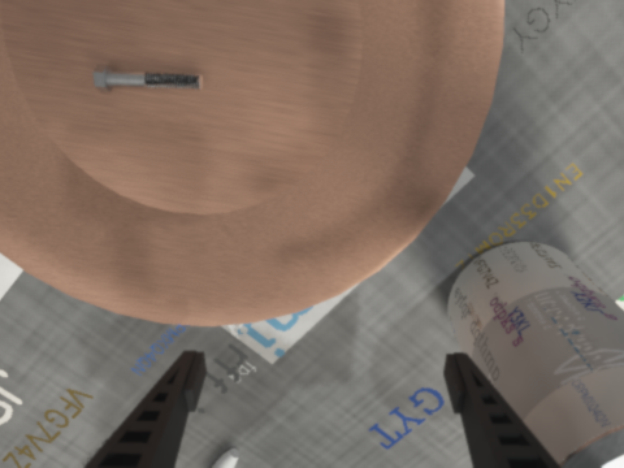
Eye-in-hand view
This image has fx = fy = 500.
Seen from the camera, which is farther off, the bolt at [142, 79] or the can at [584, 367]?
the bolt
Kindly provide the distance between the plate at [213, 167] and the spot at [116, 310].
3.3 in
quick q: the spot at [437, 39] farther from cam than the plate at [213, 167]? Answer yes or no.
no
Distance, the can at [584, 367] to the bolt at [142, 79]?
7.4 in
